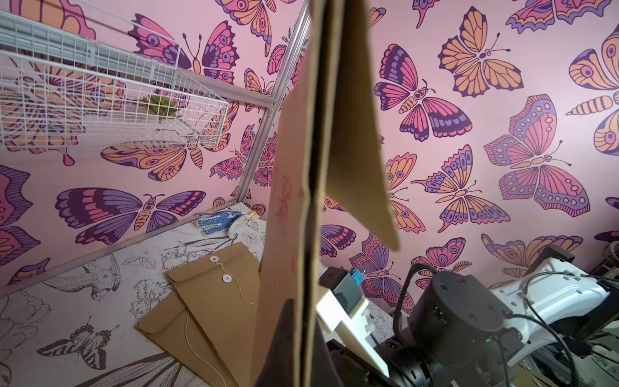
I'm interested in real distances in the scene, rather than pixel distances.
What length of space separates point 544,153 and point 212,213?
0.959 meters

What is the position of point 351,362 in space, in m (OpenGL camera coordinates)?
(0.050, -0.154, -0.208)

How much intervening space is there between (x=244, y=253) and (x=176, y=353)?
296 millimetres

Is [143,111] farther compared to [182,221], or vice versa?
[182,221]

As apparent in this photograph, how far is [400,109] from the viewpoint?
65.9cm

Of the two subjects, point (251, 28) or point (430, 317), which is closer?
point (430, 317)

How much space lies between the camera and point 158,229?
2.057 feet

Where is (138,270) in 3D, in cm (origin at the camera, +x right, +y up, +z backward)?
(-36.6, -17.2, -49.6)

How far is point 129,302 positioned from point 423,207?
0.787 m

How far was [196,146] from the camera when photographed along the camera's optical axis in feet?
2.044

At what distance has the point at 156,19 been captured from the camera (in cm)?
39.6

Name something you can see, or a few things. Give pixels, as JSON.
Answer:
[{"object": "bag", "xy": [294, 200]}]

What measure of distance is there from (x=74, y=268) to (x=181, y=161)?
30.5 cm

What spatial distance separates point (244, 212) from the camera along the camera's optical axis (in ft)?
2.826

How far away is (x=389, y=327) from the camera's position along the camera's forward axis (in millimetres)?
687

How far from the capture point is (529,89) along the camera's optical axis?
21.14 inches

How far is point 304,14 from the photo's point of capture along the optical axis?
701mm

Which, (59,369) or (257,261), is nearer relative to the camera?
(59,369)
